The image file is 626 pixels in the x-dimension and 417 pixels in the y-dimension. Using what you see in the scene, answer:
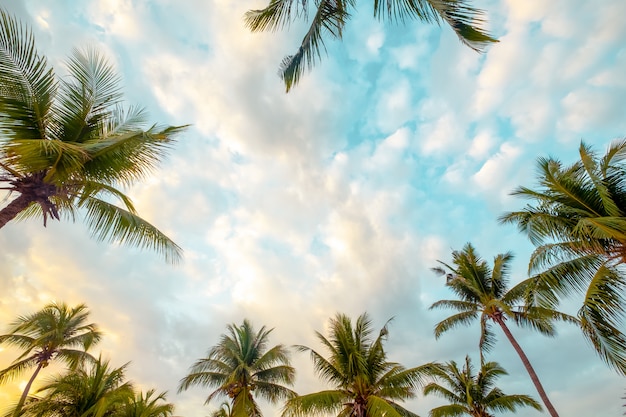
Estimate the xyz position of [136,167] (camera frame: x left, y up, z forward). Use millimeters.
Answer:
(4324, 1004, 8508)

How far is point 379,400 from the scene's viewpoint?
48.1ft

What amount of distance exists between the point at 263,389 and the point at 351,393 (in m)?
8.87

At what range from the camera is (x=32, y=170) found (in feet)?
21.9

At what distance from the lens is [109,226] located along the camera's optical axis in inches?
326

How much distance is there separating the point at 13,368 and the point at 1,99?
66.8 ft

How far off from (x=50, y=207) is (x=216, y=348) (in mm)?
19688

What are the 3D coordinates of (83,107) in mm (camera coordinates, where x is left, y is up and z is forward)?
(5230, 2302, 7914)

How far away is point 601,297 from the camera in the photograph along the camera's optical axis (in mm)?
9945

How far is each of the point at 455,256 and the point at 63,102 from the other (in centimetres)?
1979

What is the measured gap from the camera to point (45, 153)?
6.61 m

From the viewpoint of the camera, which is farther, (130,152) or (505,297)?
(505,297)

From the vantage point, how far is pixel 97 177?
7.88 metres

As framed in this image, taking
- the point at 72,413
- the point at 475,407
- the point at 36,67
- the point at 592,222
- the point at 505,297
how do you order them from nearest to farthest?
the point at 36,67 < the point at 592,222 < the point at 72,413 < the point at 505,297 < the point at 475,407

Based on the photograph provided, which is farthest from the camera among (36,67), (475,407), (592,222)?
(475,407)

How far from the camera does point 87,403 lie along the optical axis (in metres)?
13.0

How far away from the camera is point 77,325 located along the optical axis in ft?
74.4

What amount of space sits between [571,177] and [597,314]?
13.4 feet

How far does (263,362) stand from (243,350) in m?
2.27

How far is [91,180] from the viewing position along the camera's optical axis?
25.5 feet

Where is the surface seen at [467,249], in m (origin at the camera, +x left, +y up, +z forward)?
(-9.19, -2.44, 20.66)

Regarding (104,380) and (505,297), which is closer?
(104,380)

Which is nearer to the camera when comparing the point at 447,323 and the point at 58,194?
the point at 58,194
